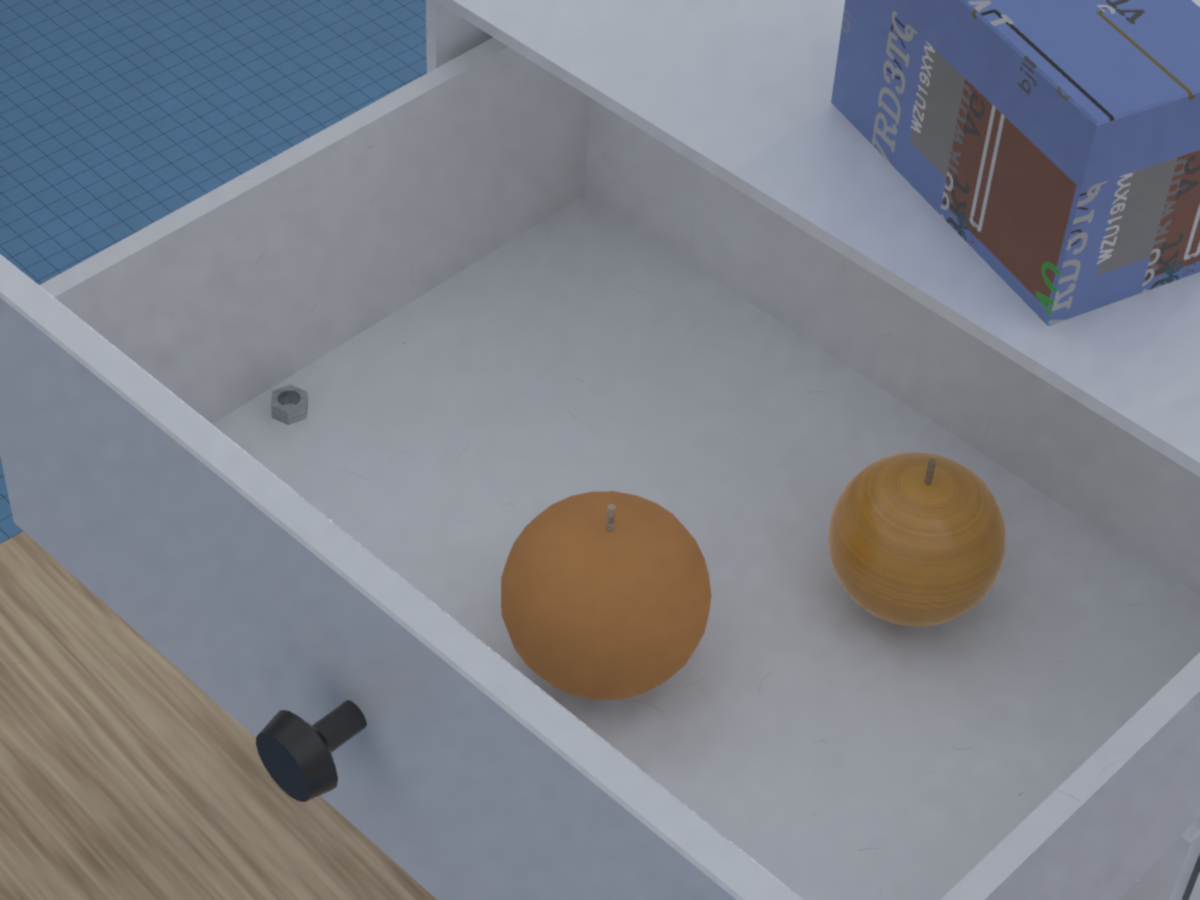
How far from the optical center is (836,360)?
88.1cm

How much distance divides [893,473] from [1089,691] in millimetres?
99

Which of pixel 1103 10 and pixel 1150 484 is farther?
pixel 1150 484

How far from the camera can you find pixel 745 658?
30.51 inches

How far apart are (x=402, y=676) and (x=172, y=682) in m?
0.48

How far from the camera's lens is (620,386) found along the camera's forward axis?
866 millimetres

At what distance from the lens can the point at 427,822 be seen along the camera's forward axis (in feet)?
2.23

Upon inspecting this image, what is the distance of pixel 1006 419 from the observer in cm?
83.0

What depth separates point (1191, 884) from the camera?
2.593 feet

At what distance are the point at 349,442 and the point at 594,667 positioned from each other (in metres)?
0.16

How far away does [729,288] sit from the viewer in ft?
2.98

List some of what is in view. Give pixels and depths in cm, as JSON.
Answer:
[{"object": "nut", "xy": [289, 397], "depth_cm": 85.0}]

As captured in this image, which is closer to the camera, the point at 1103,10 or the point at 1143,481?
the point at 1103,10

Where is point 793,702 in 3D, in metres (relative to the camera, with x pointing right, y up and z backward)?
(0.064, -0.084, -0.763)

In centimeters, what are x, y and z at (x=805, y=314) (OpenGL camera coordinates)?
(7.9, 5.2, -88.2)

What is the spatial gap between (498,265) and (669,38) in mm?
140

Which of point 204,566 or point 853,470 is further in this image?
point 853,470

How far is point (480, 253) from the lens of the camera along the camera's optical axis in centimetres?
91.2
